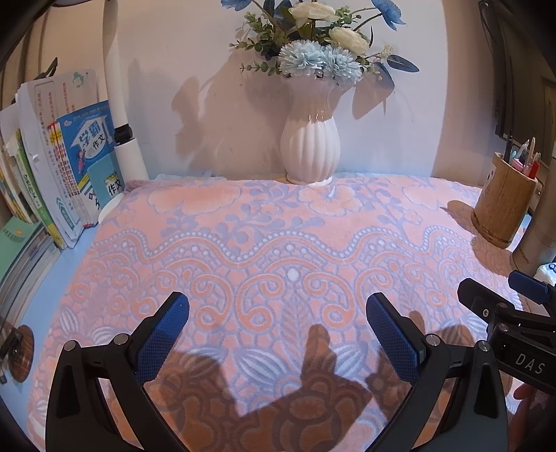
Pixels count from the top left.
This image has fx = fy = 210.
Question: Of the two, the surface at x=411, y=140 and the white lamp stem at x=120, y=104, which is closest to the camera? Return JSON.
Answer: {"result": "white lamp stem at x=120, y=104"}

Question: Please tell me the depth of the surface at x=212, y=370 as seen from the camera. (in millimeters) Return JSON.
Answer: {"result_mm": 118}

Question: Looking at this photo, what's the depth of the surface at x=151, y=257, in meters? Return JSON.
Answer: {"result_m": 0.199}

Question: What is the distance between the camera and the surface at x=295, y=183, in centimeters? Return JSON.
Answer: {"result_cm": 32.1}

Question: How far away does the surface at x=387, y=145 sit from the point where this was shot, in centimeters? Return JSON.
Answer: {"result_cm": 34.4}

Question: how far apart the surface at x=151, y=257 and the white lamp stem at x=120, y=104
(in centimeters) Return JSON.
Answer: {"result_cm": 26.8}

